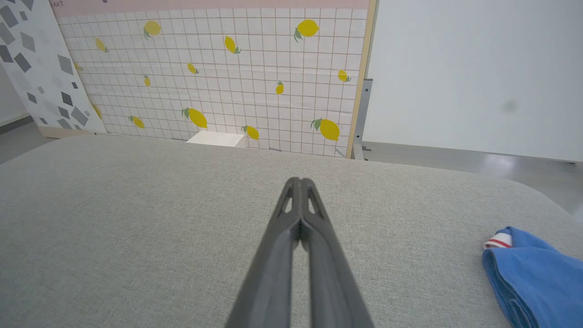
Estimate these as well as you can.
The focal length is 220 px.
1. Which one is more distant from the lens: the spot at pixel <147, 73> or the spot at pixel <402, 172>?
The farther one is the spot at pixel <147, 73>.
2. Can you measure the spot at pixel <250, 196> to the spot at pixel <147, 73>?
Looks like 94.6 cm.
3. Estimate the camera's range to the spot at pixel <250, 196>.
I'd say 32.8 cm.
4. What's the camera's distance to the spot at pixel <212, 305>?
That's 20.3 cm.
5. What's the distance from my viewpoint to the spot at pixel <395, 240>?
Roughly 26.2 cm.
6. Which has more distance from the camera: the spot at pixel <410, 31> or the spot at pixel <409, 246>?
The spot at pixel <410, 31> is the more distant one.
